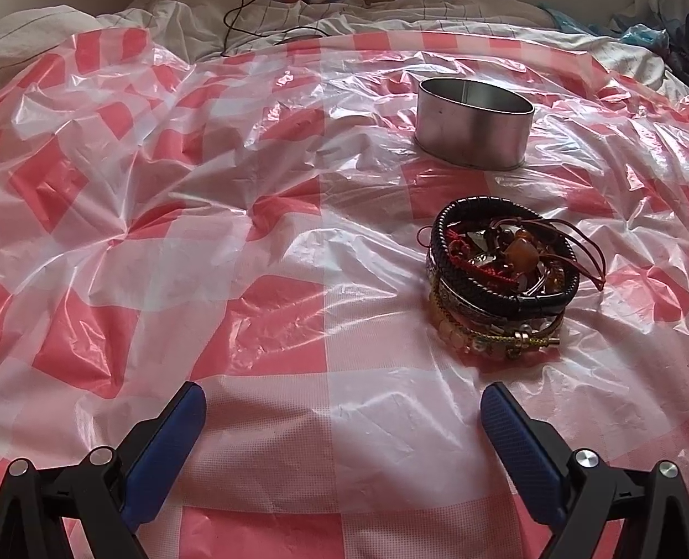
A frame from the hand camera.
If you measured from the camera, would the checked plastic sheet near (255, 317) or pixel (267, 183) be closer?
checked plastic sheet near (255, 317)
I'd like to know which is nearer the camera: pixel (362, 119) or pixel (179, 521).
pixel (179, 521)
am i right that pixel (475, 171) is further from camera than pixel (164, 66)
True or false?
false
Depth-wise, pixel (348, 219) or pixel (131, 107): which comes first?
pixel (348, 219)
Using depth, how far is pixel (362, 119) from pixel (164, 66)? In inches, please. Roughly is fine. Leave out the unit.
14
